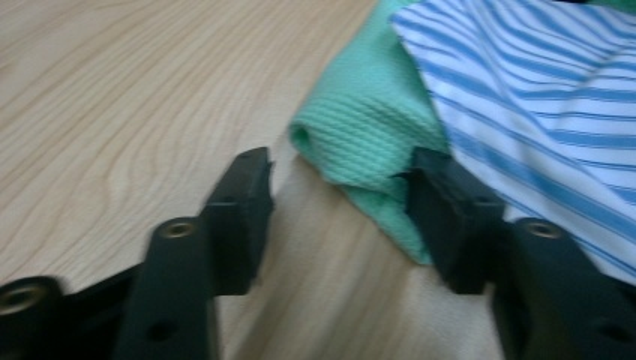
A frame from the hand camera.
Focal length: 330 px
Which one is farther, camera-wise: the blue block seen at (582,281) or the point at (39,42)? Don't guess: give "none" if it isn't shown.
none
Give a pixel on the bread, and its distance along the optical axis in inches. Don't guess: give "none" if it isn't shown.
none
Give the pixel coordinates of the green cloth. Don't guess: give "none" if it isn't shown.
(360,143)
